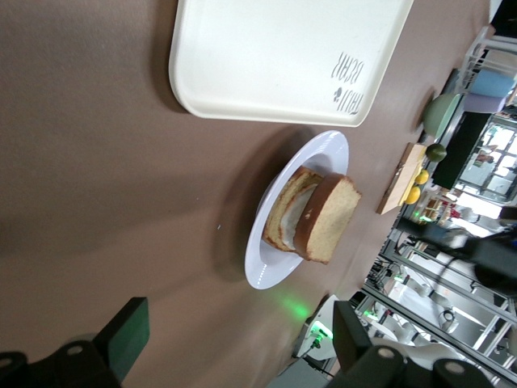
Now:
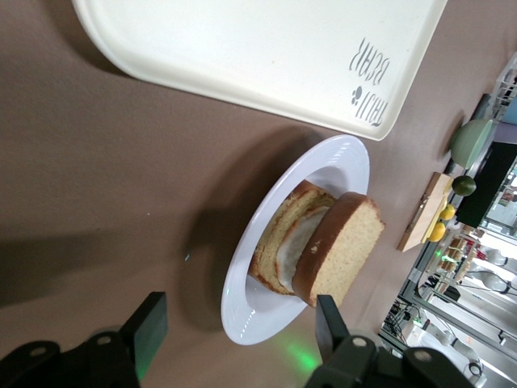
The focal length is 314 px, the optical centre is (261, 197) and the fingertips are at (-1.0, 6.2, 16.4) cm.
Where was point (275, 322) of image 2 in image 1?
[280, 272]
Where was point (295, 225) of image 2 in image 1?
[293, 200]
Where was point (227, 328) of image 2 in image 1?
[248, 277]
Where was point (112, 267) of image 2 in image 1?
[175, 236]
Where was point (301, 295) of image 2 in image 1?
[300, 249]
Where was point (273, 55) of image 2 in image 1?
[277, 80]
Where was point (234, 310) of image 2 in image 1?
[252, 265]
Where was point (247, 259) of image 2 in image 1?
[261, 227]
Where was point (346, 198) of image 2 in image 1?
[329, 177]
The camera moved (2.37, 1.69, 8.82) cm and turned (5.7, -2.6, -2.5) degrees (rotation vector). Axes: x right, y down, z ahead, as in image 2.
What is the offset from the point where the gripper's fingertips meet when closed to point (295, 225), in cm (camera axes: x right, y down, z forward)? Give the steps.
Match in image 1: (293, 200)
Lens distortion: small
Corrected for the turn = (293, 200) rotated by (-5.7, 2.6, 2.5) degrees = (307, 233)
Shift in x = 307 - 295 = 12 px
Pixels from centre = 307 - 261 = 46 px
Depth = (focal length · move right - pixels from centre · move ahead) / shift = (314 · 2.37 - 46 · 8.82) / 12 = (744.18 - 405.72) / 12 = 338.46 / 12 = 28.2 cm
Right of the camera = (x - centre x) · depth / focal length = (295 - 261) · 28.2 / 314 = 3.1 cm
Down from the camera = (y - centre y) · depth / focal length = (225 - 197) · 28.2 / 314 = 2.5 cm
From the fingertips = (right, down, depth) - fingertips = (3.1, 2.5, 28.2) - (-1.0, 6.2, 16.4) = (4.1, -3.7, 11.8) cm
Between the fingers? no
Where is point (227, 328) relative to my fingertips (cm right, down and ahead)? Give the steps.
Match in image 1: (248, 277)
Lens distortion: small
Corrected for the turn = (248, 277) rotated by (-5.7, 2.6, 2.5) degrees = (258, 311)
Shift in x = 258 - 227 = 31 px
Pixels from centre = 258 - 261 = -3 px
Depth = (focal length · move right - pixels from centre · move ahead) / shift = (314 · 2.37 - (-3) · 8.82) / 31 = (744.18 - (-26.46)) / 31 = 770.64 / 31 = 24.9 cm
Right of the camera = (x - centre x) · depth / focal length = (227 - 261) · 24.9 / 314 = -2.7 cm
Down from the camera = (y - centre y) · depth / focal length = (328 - 197) · 24.9 / 314 = 10.4 cm
From the fingertips = (right, down, depth) - fingertips = (-2.7, 10.4, 24.9) - (-1.0, 6.2, 16.4) = (-1.7, 4.2, 8.5) cm
Between the fingers? no
